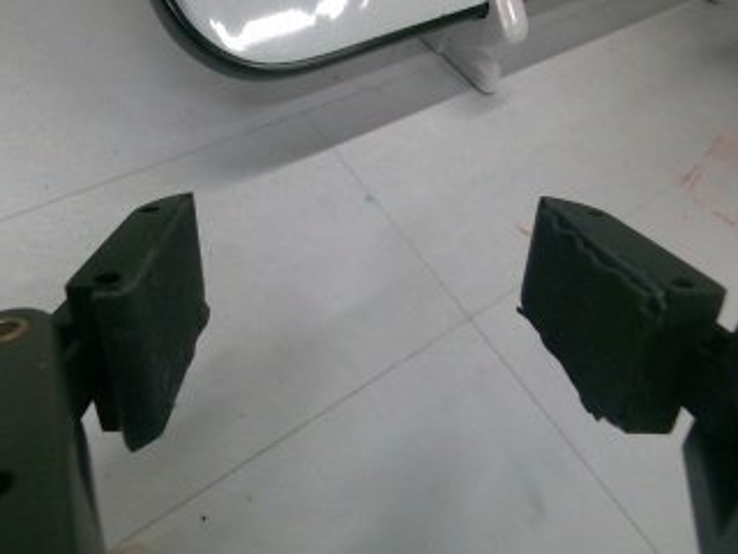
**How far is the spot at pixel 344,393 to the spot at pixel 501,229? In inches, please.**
3.1 in.

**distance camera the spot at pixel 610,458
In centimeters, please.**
13.9 cm.

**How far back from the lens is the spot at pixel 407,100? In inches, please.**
7.6 in.

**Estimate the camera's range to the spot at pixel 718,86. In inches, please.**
9.4 in.

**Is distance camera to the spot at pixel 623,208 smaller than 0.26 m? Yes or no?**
Yes.

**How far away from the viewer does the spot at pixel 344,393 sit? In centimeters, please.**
13.1 cm.

